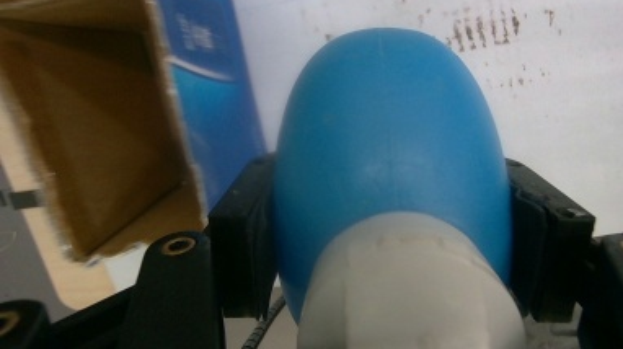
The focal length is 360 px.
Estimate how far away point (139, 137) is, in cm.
30.9
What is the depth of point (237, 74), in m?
0.316
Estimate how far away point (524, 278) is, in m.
0.081
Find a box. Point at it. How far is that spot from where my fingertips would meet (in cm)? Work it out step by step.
Where the fingertips would meet: pixel (376, 177), depth ≈ 11.4 cm
Box: pixel (126, 92), depth ≈ 30.2 cm
Forward = object depth - fingertip depth = 30.2 - 11.4 = 18.8 cm
Right of the fingertips ≈ -19.8 cm
Down from the fingertips ≈ -6.0 cm
Distance = √(forward² + right² + down²) = √(18.8² + (-19.8)² + (-6.0)²) = 28.0 cm
